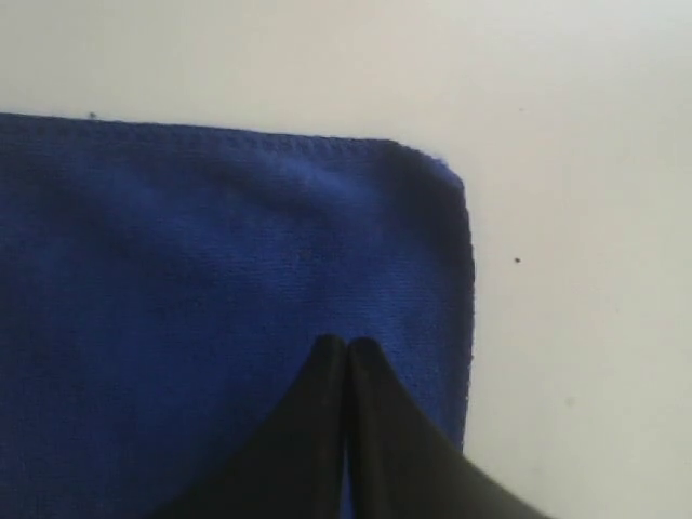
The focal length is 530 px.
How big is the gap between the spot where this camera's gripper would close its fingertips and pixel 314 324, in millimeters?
35

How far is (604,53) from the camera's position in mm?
172

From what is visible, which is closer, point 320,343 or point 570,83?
point 320,343

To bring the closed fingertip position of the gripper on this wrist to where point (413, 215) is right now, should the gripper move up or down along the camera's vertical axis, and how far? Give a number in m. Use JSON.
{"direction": "up", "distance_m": 0.038}

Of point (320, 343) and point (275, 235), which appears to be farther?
point (275, 235)

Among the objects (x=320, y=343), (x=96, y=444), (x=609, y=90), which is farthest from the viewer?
(x=609, y=90)

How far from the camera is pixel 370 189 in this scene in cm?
15.7

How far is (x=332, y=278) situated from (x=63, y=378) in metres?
0.076

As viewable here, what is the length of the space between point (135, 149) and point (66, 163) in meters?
0.018

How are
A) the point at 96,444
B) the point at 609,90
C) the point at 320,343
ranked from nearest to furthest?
1. the point at 320,343
2. the point at 96,444
3. the point at 609,90

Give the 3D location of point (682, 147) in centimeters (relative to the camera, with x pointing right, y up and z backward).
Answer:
(11.2, 3.0, -17.8)

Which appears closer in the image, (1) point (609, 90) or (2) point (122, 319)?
(2) point (122, 319)

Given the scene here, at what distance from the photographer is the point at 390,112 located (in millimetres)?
159

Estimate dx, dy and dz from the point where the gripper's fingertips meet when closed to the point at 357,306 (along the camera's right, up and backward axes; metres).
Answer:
(0.004, 0.012, -0.036)

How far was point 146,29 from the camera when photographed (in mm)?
146

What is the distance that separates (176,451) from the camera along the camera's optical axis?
5.81 inches

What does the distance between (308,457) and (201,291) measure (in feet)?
0.281

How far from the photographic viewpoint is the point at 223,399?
0.491 ft

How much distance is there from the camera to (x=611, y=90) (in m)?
0.173

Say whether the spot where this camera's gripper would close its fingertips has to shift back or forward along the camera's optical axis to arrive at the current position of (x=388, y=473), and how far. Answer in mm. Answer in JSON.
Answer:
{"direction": "back", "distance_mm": 52}

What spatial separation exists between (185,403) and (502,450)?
9.7cm

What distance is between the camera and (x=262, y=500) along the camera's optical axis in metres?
0.061

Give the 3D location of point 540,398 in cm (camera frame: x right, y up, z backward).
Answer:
(6.2, -5.1, -16.9)

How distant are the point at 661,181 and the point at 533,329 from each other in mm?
66

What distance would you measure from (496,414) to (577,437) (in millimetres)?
29

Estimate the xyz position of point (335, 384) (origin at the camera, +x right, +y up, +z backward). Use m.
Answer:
(-0.002, -0.026, -0.094)

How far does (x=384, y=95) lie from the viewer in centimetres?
15.9
